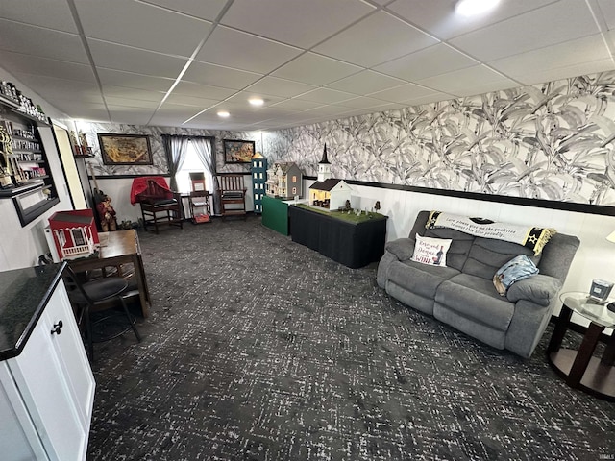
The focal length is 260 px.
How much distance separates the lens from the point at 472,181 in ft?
10.1

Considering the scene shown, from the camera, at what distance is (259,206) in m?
6.95

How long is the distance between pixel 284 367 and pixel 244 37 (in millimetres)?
2306

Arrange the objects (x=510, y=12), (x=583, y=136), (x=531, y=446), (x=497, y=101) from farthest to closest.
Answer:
(x=497, y=101) > (x=583, y=136) > (x=531, y=446) > (x=510, y=12)

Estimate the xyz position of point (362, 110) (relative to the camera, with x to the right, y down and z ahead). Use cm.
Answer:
(83, -179, 383)

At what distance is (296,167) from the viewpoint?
5590mm

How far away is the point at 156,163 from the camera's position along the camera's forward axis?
597 centimetres

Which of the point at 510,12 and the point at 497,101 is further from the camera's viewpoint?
the point at 497,101

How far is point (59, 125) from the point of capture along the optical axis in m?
3.59

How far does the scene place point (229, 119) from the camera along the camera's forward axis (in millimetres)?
4699

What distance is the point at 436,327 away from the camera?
252cm

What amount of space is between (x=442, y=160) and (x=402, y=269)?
159 centimetres

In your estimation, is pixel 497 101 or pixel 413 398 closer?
pixel 413 398

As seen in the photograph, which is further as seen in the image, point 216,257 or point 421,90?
point 216,257

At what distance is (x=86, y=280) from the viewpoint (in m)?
2.73

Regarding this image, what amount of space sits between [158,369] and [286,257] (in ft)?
8.04

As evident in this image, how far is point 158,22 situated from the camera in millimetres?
1372

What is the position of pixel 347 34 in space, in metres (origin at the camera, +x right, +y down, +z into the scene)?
(0.23, -1.15, 1.50)

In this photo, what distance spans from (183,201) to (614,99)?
7.06m

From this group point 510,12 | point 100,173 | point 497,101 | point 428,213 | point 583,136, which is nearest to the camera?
point 510,12

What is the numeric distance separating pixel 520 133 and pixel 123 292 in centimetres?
418

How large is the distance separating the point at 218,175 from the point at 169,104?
129 inches

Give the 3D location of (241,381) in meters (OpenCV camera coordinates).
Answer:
(-0.49, 1.12, 1.89)
